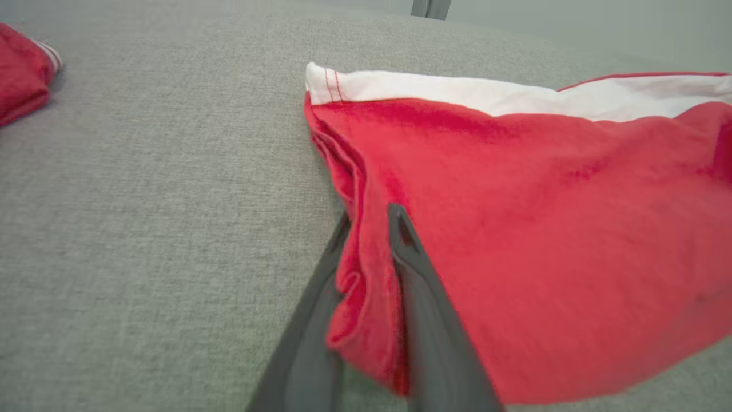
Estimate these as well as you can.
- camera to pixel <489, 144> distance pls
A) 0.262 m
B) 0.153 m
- B
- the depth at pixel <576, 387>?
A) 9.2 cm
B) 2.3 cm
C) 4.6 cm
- A
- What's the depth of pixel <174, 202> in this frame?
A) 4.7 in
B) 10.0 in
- A
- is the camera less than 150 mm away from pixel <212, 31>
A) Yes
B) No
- B
